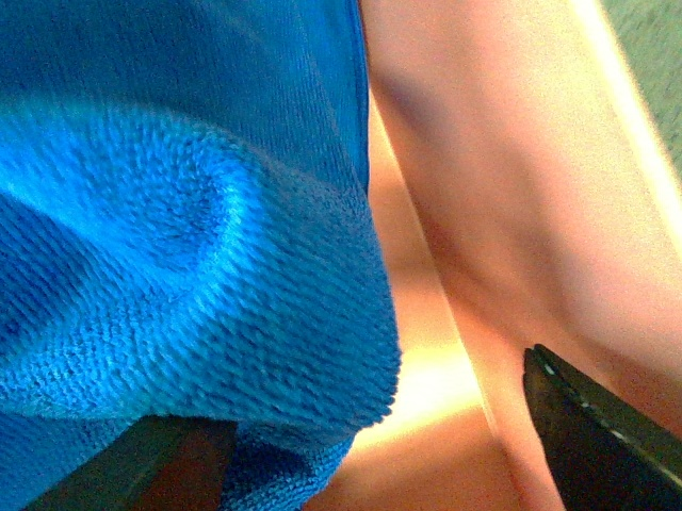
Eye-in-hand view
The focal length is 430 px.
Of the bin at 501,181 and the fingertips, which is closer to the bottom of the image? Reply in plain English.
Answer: The fingertips are nearer the bottom of the image than the bin at 501,181.
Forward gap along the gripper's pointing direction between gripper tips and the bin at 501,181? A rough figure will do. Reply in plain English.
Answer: That'd be 1 inch.
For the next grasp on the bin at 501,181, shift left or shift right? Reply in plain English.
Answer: My answer: right.
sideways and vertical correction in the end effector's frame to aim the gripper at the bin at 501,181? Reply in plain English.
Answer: You'd move 1.3 inches to the right and 1.3 inches up.
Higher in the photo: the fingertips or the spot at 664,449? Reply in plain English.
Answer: In the photo, the fingertips appear higher than the spot at 664,449.
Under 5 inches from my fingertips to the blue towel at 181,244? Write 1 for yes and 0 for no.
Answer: 1
